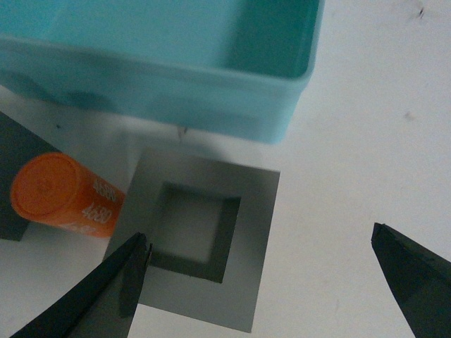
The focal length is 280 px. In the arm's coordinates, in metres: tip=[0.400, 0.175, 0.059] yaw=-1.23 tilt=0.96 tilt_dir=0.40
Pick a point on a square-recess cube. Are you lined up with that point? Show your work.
Square-recess cube: at (250, 211)
Where the gripper would land, going straight down: (248, 256)
Gap right in the picture ~ 0.002 m
Gap up in the picture ~ 0.024 m
Picture right, in the arm's axes = (cos(yaw), sin(yaw)) = (cos(-1.23), sin(-1.23)) = (0.334, -0.942)
Picture up, in the arm's axes = (-sin(yaw), cos(yaw)) = (0.942, 0.334)
Move = gap right * picture right + gap up * picture up = 0.002 * (0.334, -0.942) + 0.024 * (0.942, 0.334) = (0.023, 0.006) m
Goal = tip + move = (0.400, 0.175) + (0.023, 0.006) = (0.423, 0.181) m
Length of the move = sqrt(0.023**2 + 0.006**2) = 0.024 m
Lined up (within 0.02 m)? 0.024 >= 0.02, so no
